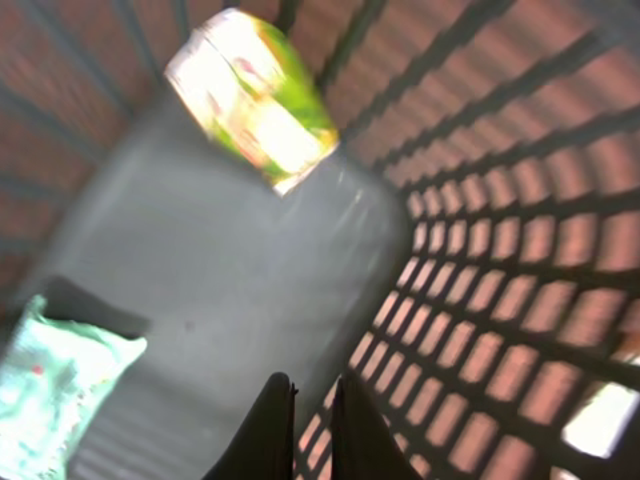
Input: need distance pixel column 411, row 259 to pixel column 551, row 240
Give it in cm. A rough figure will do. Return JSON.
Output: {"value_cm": 13}
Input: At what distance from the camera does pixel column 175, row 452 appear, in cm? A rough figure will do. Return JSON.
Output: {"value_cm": 33}
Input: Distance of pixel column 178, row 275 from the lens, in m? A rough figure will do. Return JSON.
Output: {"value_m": 0.33}
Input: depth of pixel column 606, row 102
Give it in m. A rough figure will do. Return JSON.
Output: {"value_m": 0.16}
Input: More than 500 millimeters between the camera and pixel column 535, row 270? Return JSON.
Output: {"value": false}
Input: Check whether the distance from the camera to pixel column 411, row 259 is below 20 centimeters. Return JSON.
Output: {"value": false}
